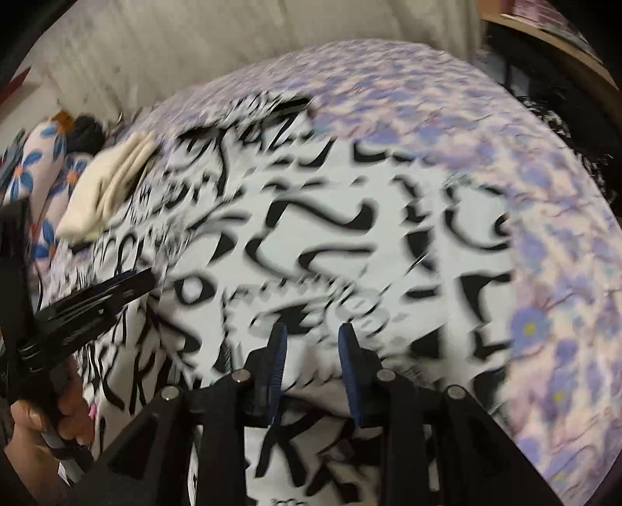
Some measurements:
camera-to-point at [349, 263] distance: 195 mm.
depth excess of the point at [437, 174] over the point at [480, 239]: 59 mm.
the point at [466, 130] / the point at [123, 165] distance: 662 mm.
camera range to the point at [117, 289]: 145 mm.
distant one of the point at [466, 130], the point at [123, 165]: The point at [123, 165].
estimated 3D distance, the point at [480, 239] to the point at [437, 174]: 99 mm.
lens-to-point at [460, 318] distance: 140 mm.
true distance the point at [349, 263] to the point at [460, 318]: 98 mm.
